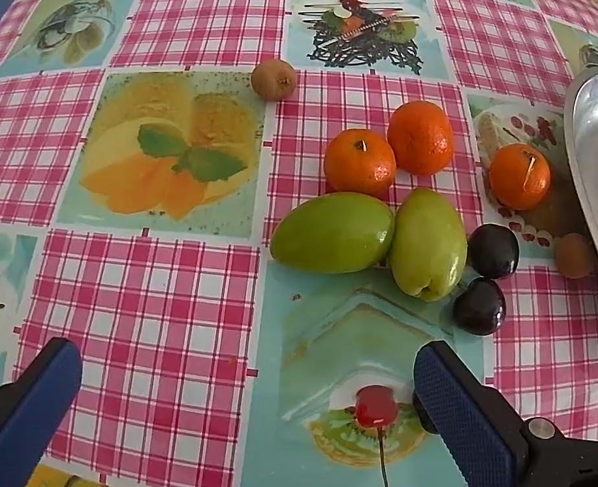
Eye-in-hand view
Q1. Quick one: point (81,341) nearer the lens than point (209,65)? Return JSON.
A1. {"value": true}

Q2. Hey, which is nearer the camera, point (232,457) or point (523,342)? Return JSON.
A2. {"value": "point (232,457)"}

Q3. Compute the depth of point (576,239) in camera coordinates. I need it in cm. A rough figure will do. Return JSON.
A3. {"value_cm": 18}

